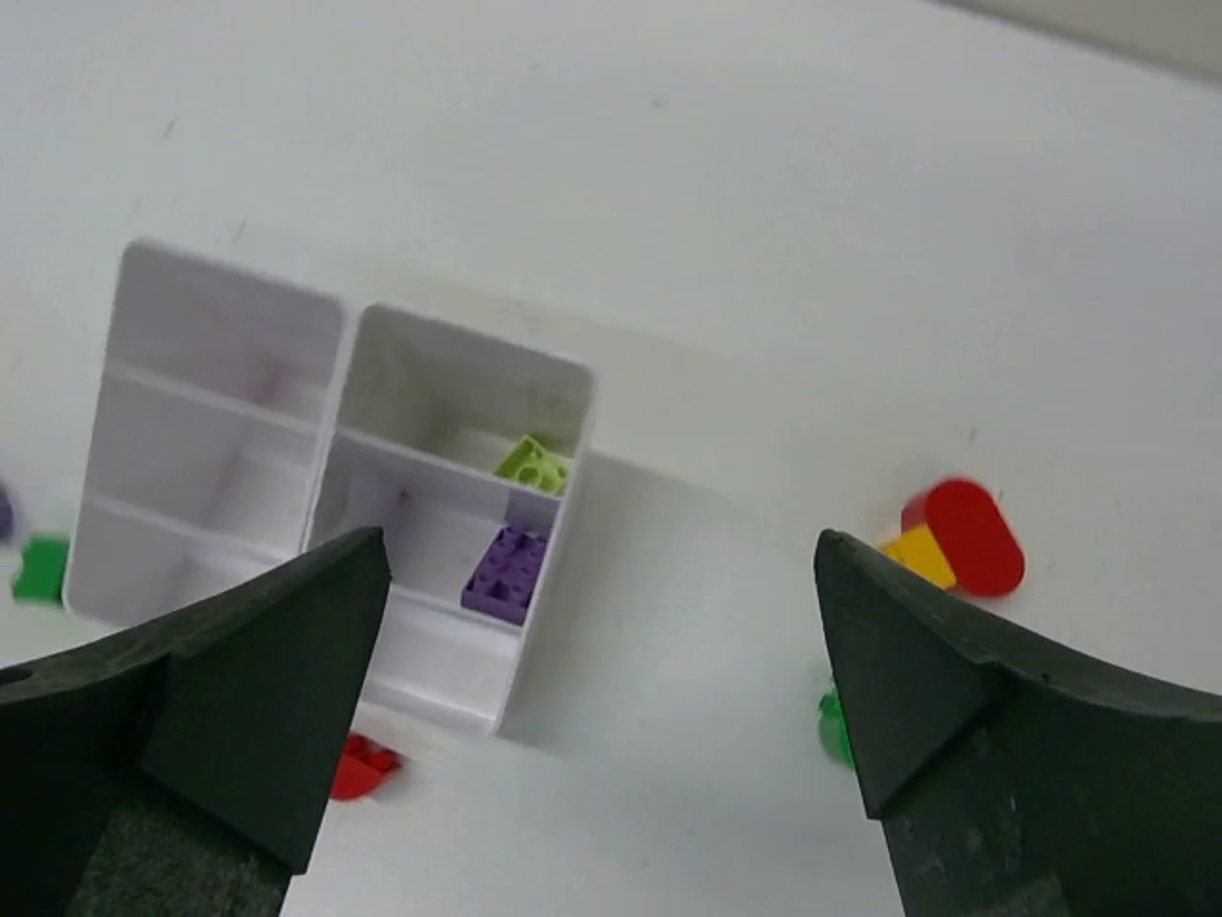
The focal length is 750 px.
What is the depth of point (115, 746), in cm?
7.2
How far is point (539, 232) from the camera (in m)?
0.443
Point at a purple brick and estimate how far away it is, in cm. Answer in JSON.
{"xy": [499, 591], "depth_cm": 34.0}
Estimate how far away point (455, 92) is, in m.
0.468
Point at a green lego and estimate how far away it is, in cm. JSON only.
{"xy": [44, 554], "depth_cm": 35.1}
